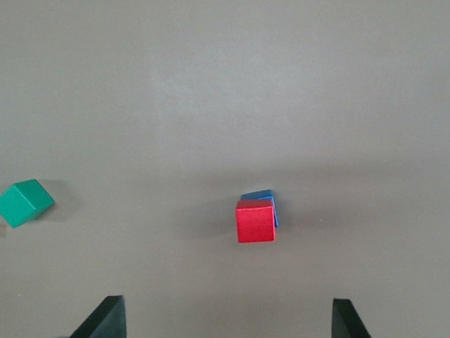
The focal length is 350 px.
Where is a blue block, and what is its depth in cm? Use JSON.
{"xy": [265, 194], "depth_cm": 52.5}
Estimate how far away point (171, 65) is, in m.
0.528
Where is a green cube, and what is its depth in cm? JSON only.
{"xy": [25, 200], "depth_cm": 51.0}
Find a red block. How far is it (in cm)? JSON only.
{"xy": [255, 221], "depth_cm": 46.3}
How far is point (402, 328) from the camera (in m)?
0.589
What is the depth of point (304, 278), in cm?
57.7
